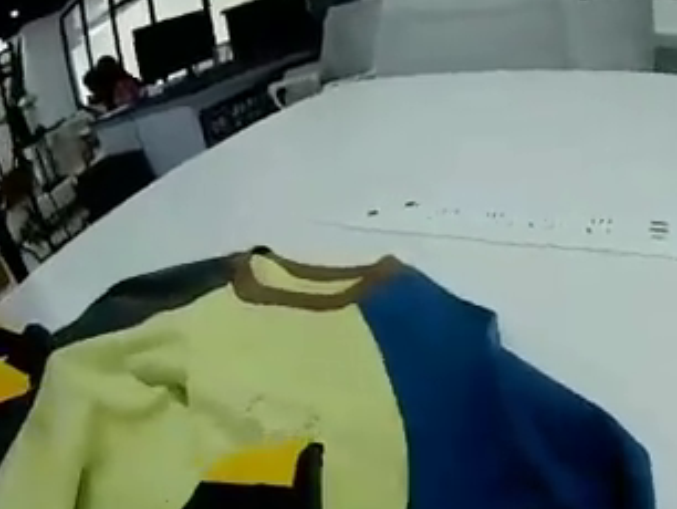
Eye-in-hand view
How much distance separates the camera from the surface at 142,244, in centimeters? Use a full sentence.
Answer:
The surface at 142,244 lies at roughly 50.0 centimeters from the camera.
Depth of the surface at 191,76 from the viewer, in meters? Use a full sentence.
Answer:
The surface at 191,76 appears at a camera distance of 2.677 meters.
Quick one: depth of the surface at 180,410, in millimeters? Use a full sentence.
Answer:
From the lens, the surface at 180,410 is about 250 millimeters away.
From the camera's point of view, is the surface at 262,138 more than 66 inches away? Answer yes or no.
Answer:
No.
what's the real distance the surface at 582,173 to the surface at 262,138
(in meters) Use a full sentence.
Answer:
Measured in 3D, the distance from the surface at 582,173 to the surface at 262,138 is 0.535 meters.
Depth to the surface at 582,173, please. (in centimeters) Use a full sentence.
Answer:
The surface at 582,173 lies at roughly 36.5 centimeters from the camera.
